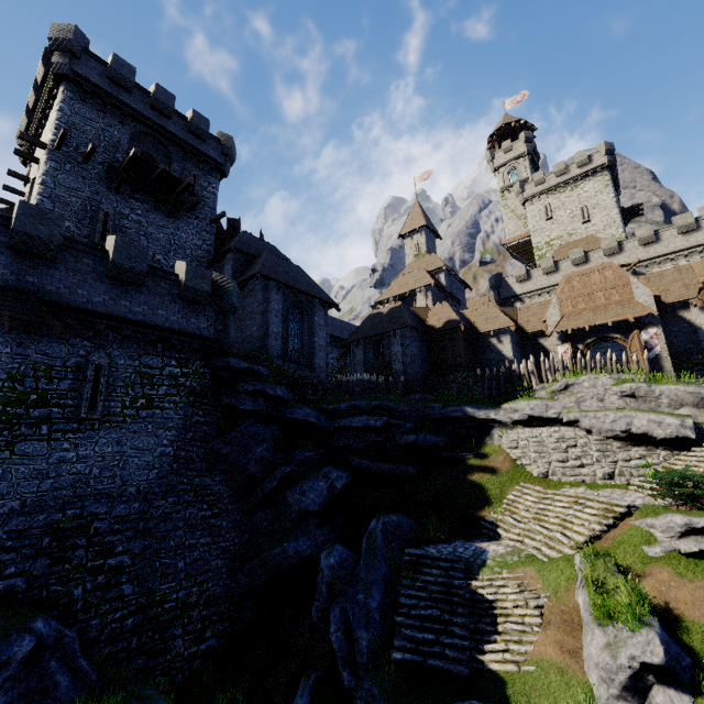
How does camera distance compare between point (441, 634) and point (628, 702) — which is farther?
point (441, 634)

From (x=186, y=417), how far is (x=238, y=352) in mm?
5913

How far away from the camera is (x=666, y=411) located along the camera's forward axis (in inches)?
643

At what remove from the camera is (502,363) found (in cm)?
2884

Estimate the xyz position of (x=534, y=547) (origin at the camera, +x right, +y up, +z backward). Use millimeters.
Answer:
(6950, -7454, -13438)

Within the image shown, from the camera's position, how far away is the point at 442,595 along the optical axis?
12.0 metres

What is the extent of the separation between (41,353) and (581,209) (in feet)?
181

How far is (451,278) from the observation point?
39.2m

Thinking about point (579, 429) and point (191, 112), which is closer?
point (579, 429)

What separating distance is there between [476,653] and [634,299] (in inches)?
949

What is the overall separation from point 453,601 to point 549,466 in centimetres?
922

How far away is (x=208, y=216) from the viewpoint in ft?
85.6

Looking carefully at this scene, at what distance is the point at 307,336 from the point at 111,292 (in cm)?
1133

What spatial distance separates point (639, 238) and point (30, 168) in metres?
52.8

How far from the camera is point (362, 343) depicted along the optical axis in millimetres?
30734

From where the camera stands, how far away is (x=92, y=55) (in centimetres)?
2145

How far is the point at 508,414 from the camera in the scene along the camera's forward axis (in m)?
19.9

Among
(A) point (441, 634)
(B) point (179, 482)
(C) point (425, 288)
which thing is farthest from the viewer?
(C) point (425, 288)

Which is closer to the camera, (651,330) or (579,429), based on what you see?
(579,429)

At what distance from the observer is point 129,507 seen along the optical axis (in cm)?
1385

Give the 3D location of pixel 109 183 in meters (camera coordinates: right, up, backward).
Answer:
(-14.53, 10.12, -21.09)

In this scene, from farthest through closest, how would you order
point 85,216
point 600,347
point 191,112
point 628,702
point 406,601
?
point 600,347, point 191,112, point 85,216, point 406,601, point 628,702

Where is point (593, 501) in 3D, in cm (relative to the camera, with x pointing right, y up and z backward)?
(950, -586, -1384)
